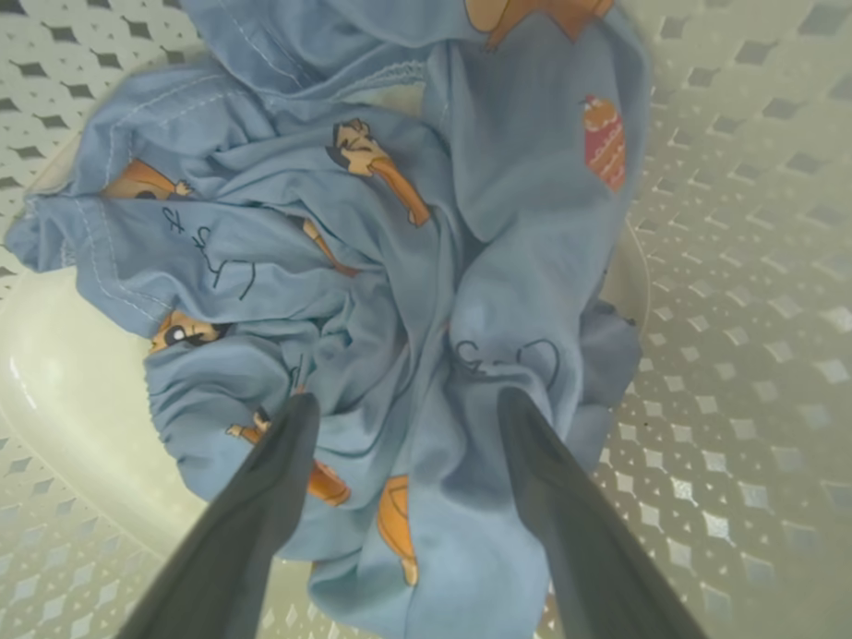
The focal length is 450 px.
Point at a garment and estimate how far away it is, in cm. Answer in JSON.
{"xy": [382, 238], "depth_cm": 13.3}
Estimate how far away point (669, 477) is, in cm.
13.8
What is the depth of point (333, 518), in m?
0.135
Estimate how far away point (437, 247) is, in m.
0.123
